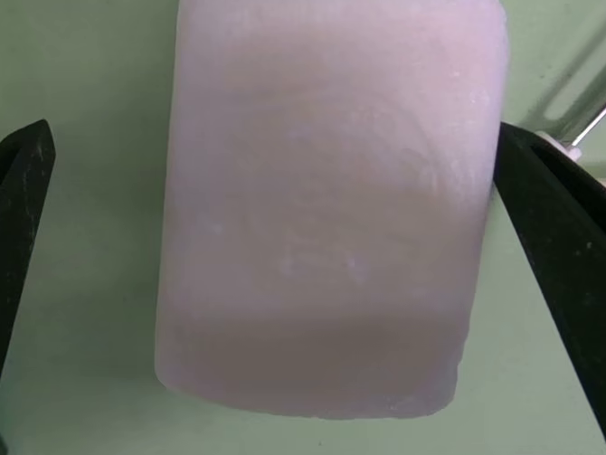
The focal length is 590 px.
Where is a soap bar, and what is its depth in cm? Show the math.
Pixel: (328, 184)
Edge pixels: (167, 174), (490, 199)
Size in the image = √((490 - 167)² + (199 - 174)²) = 324 px
Real size ≈ 5.8 cm
Depth = focal length × real size / size in the image = 590 × 5.8 / 324 = 10.6 cm
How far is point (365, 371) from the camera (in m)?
0.10
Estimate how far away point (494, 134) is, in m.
0.10
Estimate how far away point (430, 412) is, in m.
0.11
